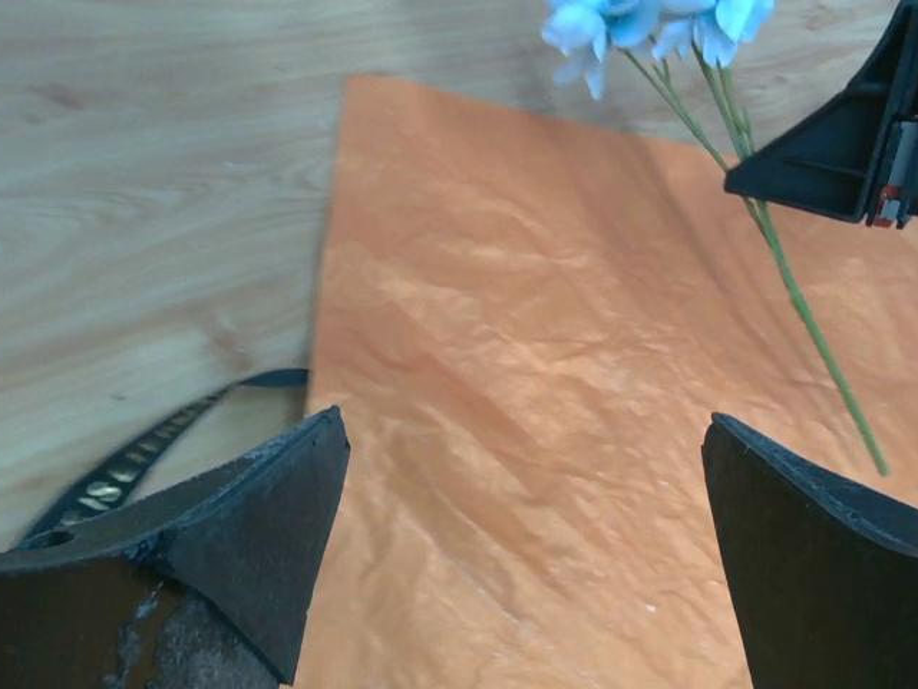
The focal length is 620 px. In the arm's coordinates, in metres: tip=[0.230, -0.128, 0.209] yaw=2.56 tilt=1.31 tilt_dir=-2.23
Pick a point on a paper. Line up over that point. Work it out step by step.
Paper: at (555, 315)
Spot straight below the gripper: (421, 525)
Offset right in the picture ≈ 0.077 m
Offset up in the picture ≈ 0.137 m
Picture right, in the arm's axes = (cos(yaw), sin(yaw)) = (cos(2.56), sin(2.56)) = (-0.836, 0.549)
Picture up, in the arm's axes = (-sin(yaw), cos(yaw)) = (-0.549, -0.836)
Move = offset right × picture right + offset up × picture up = 0.077 × (-0.836, 0.549) + 0.137 × (-0.549, -0.836) = (-0.140, -0.072) m
Target = tip + move = (0.230, -0.128) + (-0.140, -0.072) = (0.090, -0.200) m
Length of the move = √((-0.140)² + (-0.072)²) = 0.157 m
Lined up already (within 0.02 m)? 0.157 ≥ 0.02, so no
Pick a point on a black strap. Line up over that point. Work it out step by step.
Black strap: at (99, 494)
Spot straight below the gripper: (421, 525)
Offset right in the picture ≈ -0.148 m
Offset up in the picture ≈ 0.007 m
Picture right, in the arm's axes = (cos(yaw), sin(yaw)) = (cos(2.56), sin(2.56)) = (-0.836, 0.549)
Picture up, in the arm's axes = (-sin(yaw), cos(yaw)) = (-0.549, -0.836)
Move = offset right × picture right + offset up × picture up = -0.148 × (-0.836, 0.549) + 0.007 × (-0.549, -0.836) = (0.120, -0.087) m
Target = tip + move = (0.230, -0.128) + (0.120, -0.087) = (0.350, -0.215) m
Length of the move = √(0.120² + (-0.087)²) = 0.148 m
Lined up already (within 0.02 m)? 0.148 ≥ 0.02, so no
